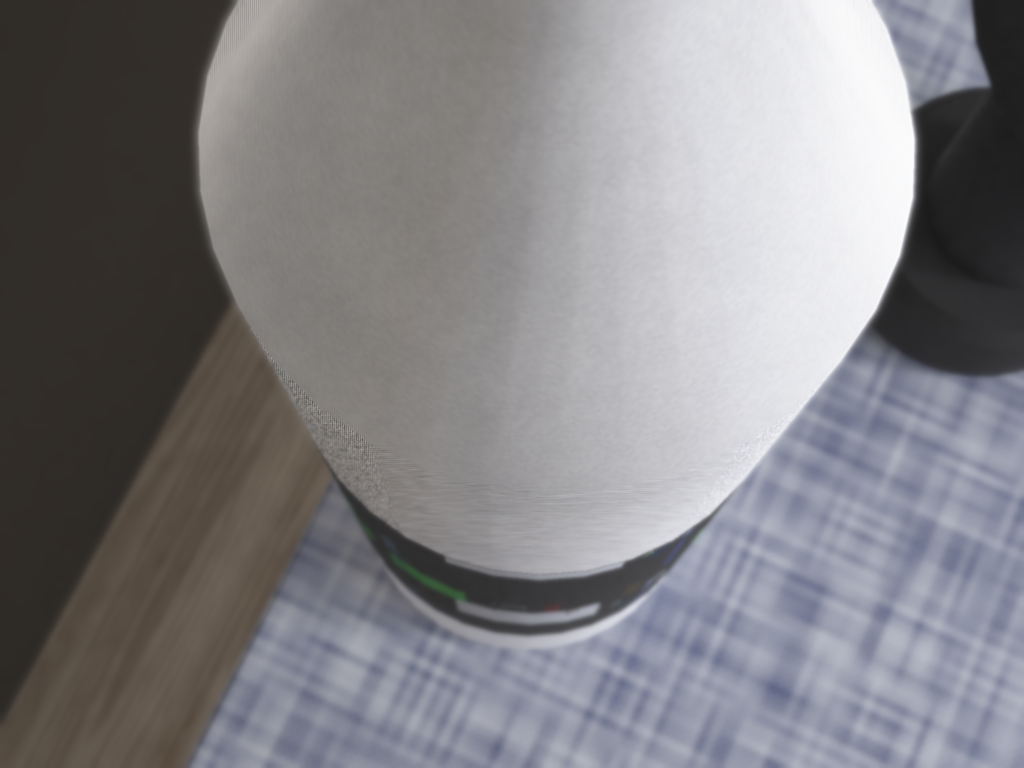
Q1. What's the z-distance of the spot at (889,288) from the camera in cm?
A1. 39.6

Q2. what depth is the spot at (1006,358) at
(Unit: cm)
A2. 40.0

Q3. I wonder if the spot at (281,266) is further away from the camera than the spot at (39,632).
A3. No.

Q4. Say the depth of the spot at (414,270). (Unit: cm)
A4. 15.8

